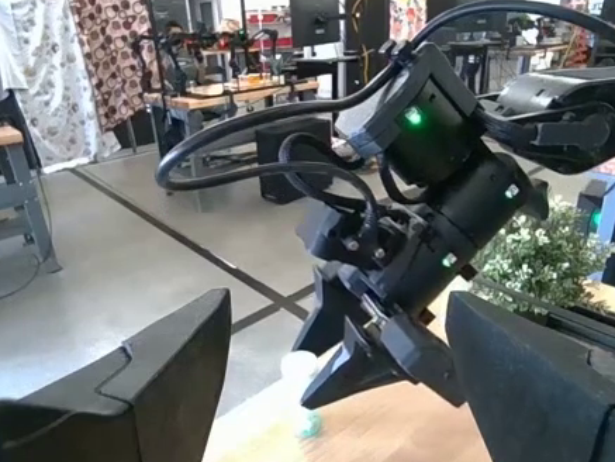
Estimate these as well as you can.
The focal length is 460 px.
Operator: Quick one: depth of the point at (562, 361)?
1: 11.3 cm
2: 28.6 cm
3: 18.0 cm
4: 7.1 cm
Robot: 4
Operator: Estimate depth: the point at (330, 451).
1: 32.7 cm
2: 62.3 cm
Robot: 1
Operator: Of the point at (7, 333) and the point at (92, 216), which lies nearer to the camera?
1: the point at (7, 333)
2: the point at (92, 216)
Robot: 1
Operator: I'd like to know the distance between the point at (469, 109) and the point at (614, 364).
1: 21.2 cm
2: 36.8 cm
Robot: 1
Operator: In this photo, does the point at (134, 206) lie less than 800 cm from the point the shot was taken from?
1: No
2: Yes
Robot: 2
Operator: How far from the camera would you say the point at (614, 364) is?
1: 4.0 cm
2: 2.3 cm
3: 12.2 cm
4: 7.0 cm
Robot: 4
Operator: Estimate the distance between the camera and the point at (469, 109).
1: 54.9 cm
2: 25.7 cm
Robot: 2
